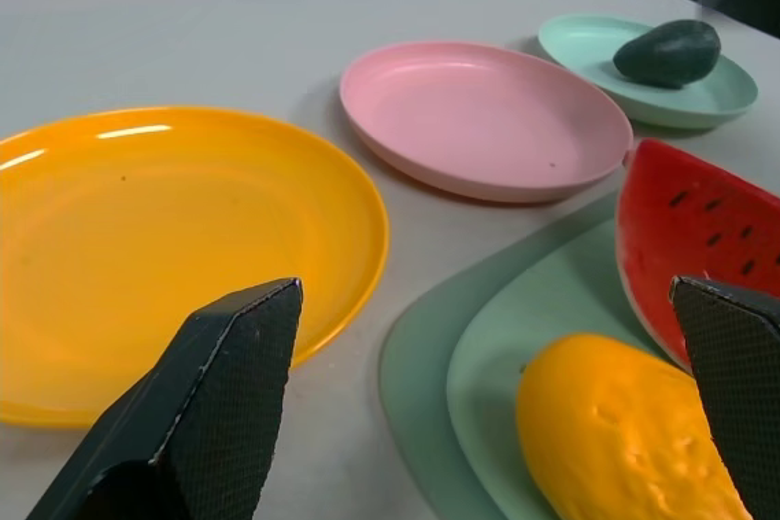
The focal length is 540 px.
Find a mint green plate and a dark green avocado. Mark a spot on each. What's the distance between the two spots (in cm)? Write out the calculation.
Mint green plate: at (713, 95), depth: about 45.0 cm
Dark green avocado: at (668, 52), depth: about 42.4 cm
Gap across the image: about 5.6 cm
Depth gap = 45.0 - 42.4 = 2.6 cm
Straight-line distance = sqrt(gap across the image^2 + depth gap^2) = sqrt(5.6^2 + 2.6^2) = 6.2 cm
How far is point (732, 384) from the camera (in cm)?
8.2
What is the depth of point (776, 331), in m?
0.071
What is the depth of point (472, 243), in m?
0.272
